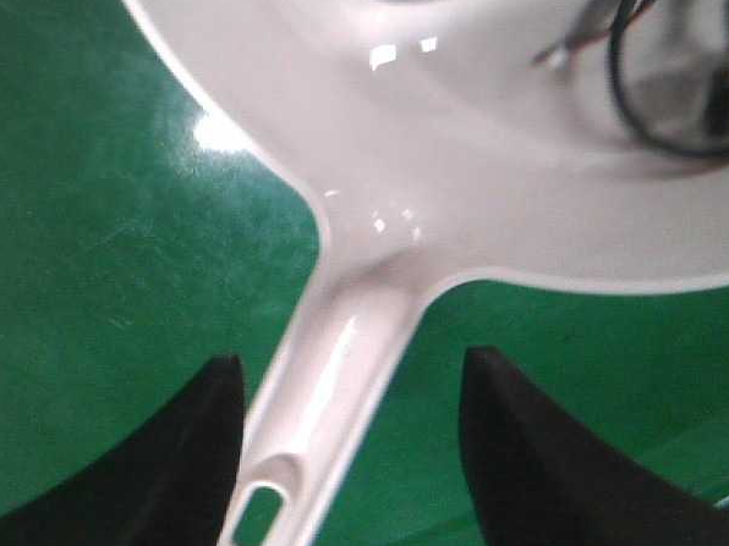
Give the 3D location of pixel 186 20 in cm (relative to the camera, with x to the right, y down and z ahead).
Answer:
(-4.5, -6.5, 15.0)

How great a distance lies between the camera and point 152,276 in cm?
24.7

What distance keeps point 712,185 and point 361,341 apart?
11.0cm

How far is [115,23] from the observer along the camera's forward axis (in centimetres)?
20.4

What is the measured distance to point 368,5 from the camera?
0.184 meters

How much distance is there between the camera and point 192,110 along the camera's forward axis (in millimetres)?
211

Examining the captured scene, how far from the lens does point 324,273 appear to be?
0.165 meters

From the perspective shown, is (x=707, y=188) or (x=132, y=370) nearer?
(x=707, y=188)

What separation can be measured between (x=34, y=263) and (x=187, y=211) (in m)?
0.080

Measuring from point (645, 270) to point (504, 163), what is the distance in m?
0.068

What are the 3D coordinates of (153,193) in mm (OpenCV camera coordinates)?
(-82, -31, 231)

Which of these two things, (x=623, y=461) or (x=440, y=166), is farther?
(x=440, y=166)

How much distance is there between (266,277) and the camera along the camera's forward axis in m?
0.237

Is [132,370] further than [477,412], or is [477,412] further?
[132,370]

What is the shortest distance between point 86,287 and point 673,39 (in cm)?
23.5

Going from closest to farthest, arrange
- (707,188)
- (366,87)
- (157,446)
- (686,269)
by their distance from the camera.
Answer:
(157,446), (686,269), (707,188), (366,87)

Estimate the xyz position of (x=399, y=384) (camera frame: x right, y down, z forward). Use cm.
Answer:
(1.4, 4.5, 24.9)

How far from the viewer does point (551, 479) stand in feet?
0.258

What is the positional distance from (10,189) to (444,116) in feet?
0.582

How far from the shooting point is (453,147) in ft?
0.649

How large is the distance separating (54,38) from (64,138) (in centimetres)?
3.7

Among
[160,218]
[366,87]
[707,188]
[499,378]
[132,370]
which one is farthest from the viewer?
[132,370]

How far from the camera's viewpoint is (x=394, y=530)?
281mm
